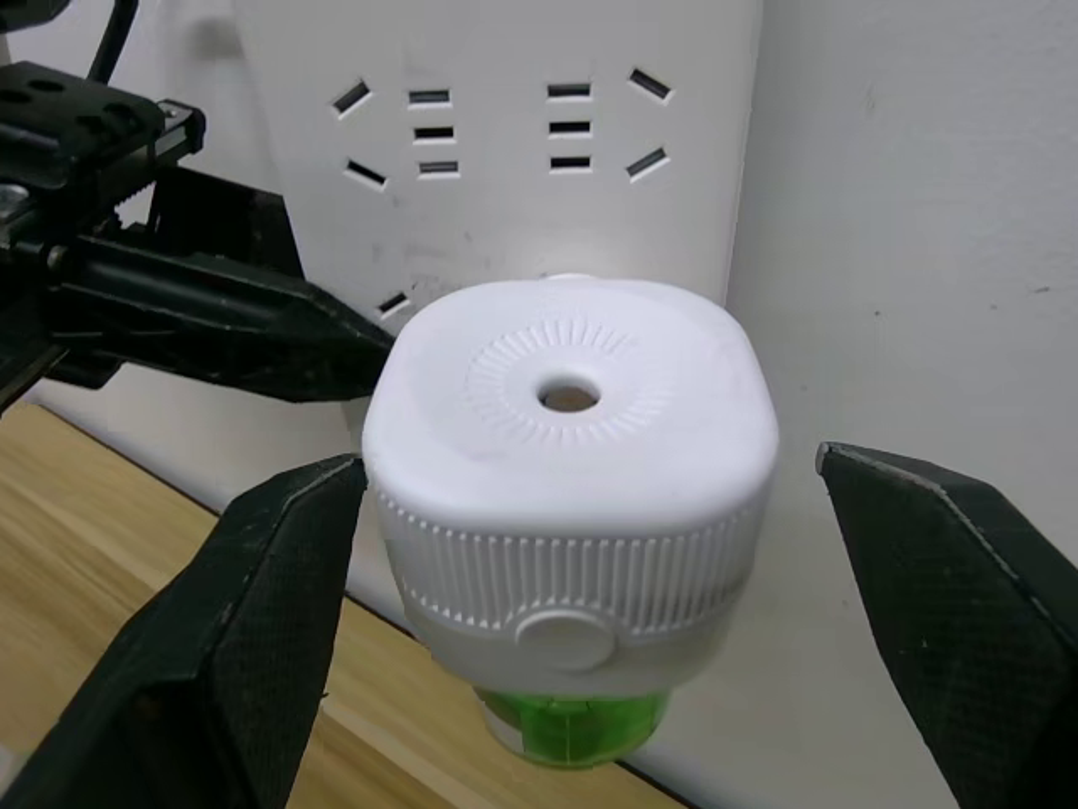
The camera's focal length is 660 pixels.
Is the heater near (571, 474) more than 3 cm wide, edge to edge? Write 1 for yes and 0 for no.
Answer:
1
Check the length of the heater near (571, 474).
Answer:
approx. 9.1 cm
